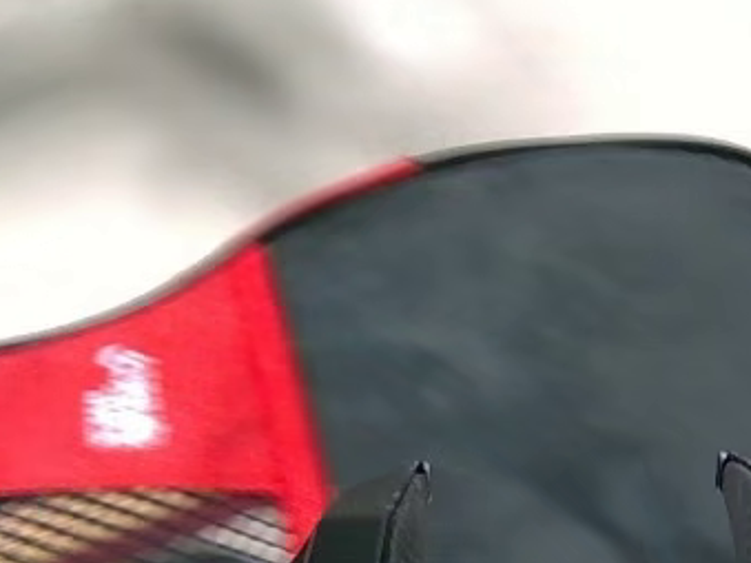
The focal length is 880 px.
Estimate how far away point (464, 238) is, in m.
0.240
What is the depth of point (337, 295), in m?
0.229
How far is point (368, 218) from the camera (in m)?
0.245
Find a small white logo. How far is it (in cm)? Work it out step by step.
Pixel: (127, 406)
Edge pixels: (85, 396), (160, 396)
Apparent size = 160 - 85 = 75 px
Real size: about 1.8 cm
Distance = focal length * real size / apparent size = 880 * 1.8 / 75 = 21.1 cm
